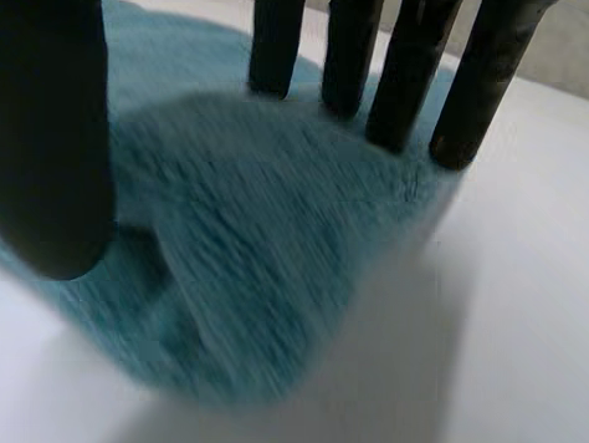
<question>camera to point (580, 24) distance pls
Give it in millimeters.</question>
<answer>approximately 537 mm</answer>
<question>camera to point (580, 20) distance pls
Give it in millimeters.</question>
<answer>approximately 535 mm</answer>
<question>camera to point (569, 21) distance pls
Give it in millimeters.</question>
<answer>approximately 540 mm</answer>
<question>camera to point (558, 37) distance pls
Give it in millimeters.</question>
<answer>approximately 551 mm</answer>
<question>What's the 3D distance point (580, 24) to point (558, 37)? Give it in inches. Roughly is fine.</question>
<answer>approximately 1 in</answer>
